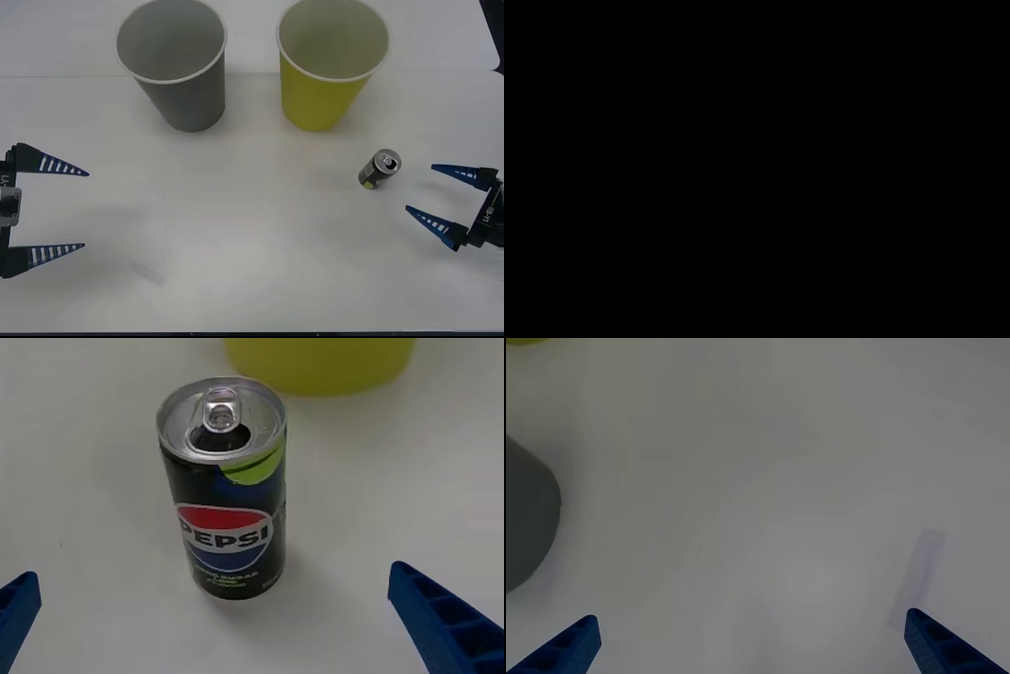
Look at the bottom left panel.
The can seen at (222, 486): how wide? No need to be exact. I'd put it at 5 cm.
